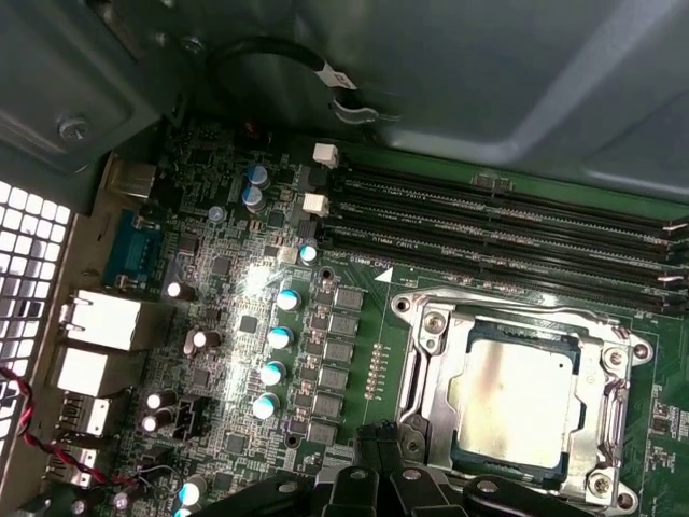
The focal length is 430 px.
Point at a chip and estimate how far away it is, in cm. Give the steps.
Location: (326, 404)
Endpoints: (313, 403), (340, 408)
Span in the image = sqrt((340 - 313)^2 + (408 - 403)^2) = 27 px
Physical span: about 1.0 cm
Distance = focal length * physical span / span in the image = 430 * 1.0 / 27 = 15.9 cm
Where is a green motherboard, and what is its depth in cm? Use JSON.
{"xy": [238, 259], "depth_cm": 17.5}
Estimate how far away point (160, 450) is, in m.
0.161
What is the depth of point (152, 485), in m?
0.164
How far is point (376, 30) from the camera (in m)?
0.118
